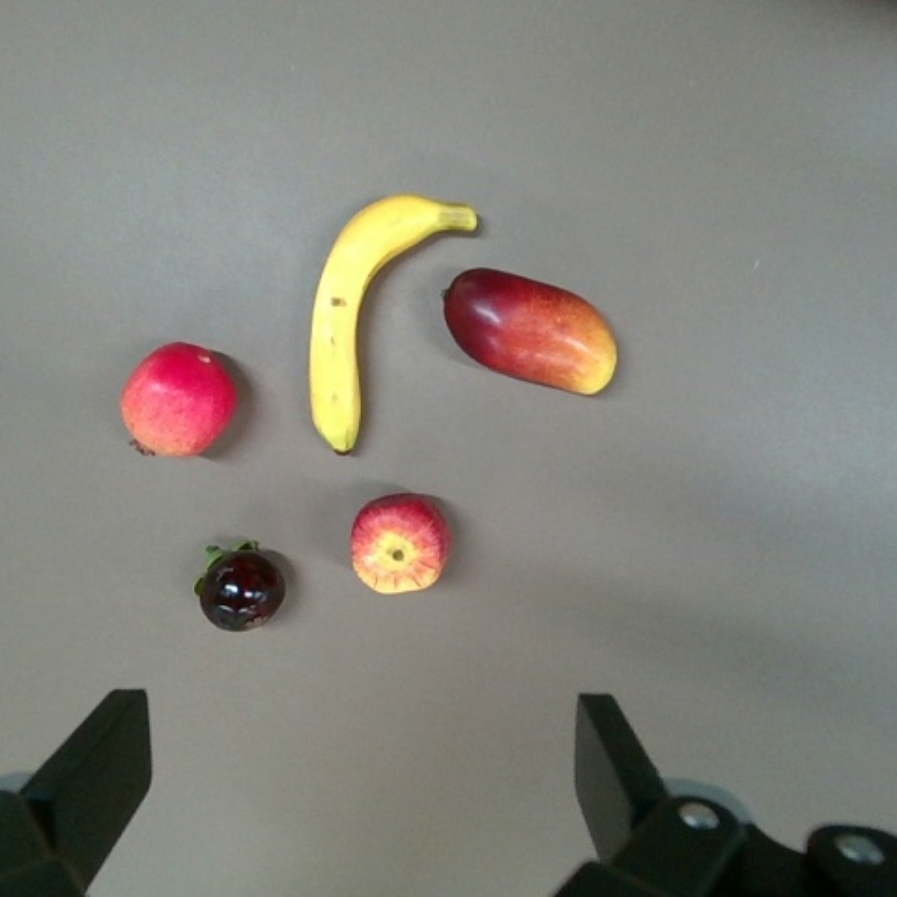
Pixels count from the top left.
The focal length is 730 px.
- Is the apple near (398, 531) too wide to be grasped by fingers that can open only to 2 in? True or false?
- true
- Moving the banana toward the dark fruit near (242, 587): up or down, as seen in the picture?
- down
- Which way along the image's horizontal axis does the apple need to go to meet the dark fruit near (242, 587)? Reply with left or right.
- left
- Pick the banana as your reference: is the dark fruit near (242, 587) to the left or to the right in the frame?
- left
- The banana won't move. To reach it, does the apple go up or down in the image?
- up
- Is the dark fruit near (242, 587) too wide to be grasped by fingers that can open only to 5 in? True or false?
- false
